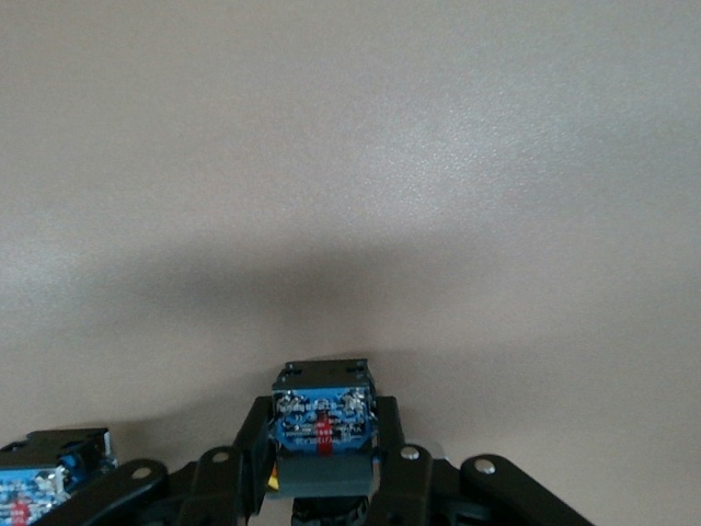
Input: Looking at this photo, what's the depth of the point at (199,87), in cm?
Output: About 15.5 centimetres.
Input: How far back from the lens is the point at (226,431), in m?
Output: Maybe 0.170 metres.
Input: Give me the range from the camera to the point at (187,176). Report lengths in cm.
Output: Looks like 15.9 centimetres.
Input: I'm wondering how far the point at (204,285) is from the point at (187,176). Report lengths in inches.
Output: It comes to 1.6 inches.
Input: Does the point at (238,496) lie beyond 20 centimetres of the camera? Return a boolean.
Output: False
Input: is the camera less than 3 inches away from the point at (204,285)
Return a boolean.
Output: False
